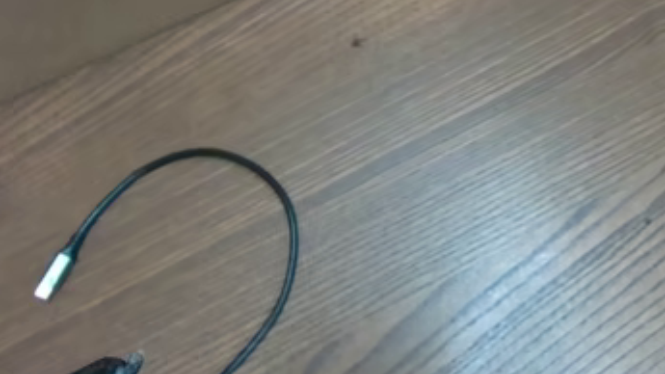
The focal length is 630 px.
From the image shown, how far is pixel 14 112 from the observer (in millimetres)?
483

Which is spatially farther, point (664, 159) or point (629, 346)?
point (664, 159)

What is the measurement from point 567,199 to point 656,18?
0.156m

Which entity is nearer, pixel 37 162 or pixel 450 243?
pixel 450 243

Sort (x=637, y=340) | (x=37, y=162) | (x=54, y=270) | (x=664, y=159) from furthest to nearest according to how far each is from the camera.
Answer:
(x=37, y=162)
(x=54, y=270)
(x=664, y=159)
(x=637, y=340)

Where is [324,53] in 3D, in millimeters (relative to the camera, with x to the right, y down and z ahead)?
(-4, -96, 456)

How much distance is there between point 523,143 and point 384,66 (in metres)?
0.113

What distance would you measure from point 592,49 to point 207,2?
282mm

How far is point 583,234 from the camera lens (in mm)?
382

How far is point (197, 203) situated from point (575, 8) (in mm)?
298

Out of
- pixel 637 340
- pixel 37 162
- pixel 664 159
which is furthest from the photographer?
pixel 37 162

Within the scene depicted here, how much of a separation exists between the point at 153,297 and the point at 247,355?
0.239 ft

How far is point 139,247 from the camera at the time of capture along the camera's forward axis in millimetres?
434

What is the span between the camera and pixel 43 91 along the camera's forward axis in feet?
1.590

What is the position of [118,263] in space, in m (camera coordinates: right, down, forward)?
(-0.134, 0.049, 0.434)

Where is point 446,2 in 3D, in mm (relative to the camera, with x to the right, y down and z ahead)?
(84, -135, 451)

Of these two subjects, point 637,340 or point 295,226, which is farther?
point 295,226

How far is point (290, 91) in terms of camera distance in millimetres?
450

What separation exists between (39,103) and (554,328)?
0.385m

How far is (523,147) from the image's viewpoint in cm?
40.7

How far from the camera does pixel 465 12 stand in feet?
1.464

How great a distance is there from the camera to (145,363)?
1.343 ft

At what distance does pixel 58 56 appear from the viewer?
470 mm
